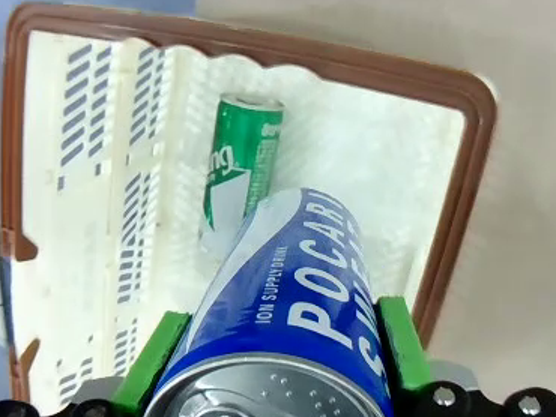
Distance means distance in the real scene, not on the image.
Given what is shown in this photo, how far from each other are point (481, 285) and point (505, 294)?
0.023 meters

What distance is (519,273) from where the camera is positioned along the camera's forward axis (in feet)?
1.377

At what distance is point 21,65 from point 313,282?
0.747 ft

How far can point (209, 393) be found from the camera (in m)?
0.105

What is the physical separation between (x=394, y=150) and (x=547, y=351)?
226 millimetres

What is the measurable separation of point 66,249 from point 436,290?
25.4 centimetres

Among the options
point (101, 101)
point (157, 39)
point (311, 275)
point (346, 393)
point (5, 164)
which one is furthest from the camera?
point (101, 101)

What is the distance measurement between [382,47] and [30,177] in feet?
0.894

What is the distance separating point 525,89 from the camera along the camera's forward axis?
380 mm

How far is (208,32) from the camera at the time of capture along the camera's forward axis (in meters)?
0.231

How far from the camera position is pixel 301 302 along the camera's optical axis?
0.398 feet

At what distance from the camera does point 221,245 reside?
1.463ft

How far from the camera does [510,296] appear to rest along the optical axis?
16.82 inches

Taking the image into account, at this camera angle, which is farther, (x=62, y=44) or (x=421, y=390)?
(x=62, y=44)

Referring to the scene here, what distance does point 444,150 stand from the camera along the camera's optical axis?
1.344 feet

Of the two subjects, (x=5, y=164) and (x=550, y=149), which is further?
(x=550, y=149)

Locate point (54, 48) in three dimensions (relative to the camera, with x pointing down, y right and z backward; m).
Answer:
(-0.093, -0.132, -0.293)

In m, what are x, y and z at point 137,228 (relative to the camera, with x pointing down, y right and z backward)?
(0.018, -0.122, -0.463)

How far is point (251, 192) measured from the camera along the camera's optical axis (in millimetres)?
429

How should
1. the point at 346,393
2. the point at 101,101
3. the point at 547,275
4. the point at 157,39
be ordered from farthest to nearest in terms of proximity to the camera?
the point at 547,275
the point at 101,101
the point at 157,39
the point at 346,393

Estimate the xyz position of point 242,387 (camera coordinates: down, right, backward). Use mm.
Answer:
(35, -7, -104)

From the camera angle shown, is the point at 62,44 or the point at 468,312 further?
the point at 468,312

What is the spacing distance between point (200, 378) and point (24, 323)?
28.1cm
